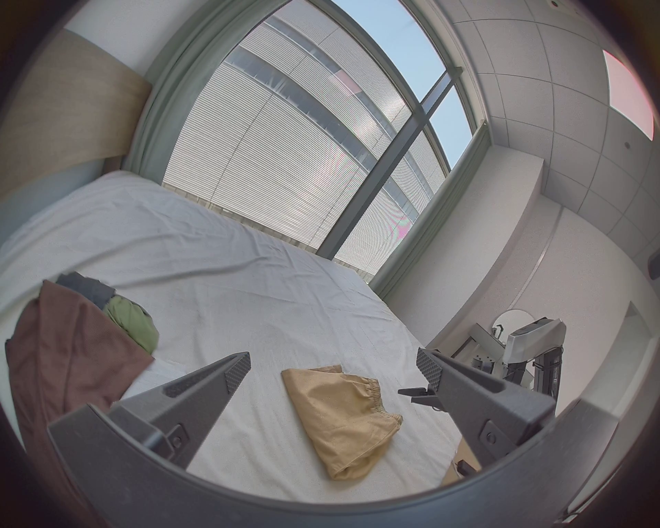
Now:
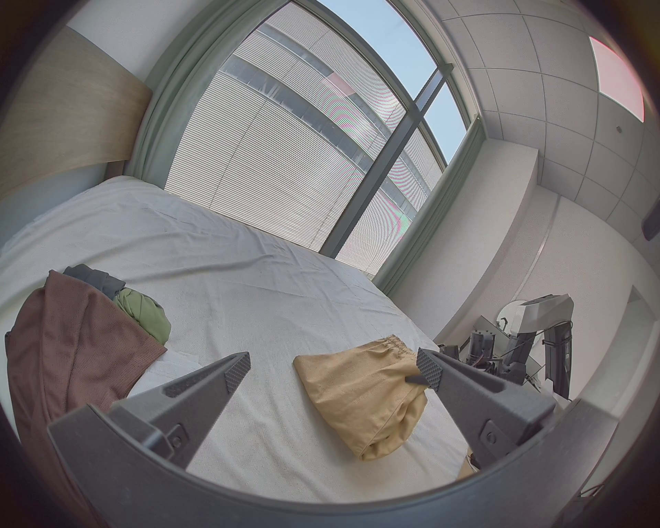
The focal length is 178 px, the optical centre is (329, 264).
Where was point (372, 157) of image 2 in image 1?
[376, 156]
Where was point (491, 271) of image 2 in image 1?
[489, 279]
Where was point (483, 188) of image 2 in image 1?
[486, 195]
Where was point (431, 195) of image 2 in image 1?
[433, 199]
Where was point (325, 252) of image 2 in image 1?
[324, 250]
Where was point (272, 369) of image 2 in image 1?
[257, 378]
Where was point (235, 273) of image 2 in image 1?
[226, 277]
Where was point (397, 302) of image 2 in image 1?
[393, 306]
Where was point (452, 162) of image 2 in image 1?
[456, 167]
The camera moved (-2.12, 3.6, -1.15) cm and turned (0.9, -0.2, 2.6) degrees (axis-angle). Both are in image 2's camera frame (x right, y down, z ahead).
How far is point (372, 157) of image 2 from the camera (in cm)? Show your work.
In image 1: (376, 156)
Lens distortion: too large to triangulate
Estimated depth ≈ 141.7 cm
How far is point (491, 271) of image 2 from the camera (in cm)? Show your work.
In image 1: (489, 279)
Lens distortion: too large to triangulate
Estimated depth ≈ 169.1 cm
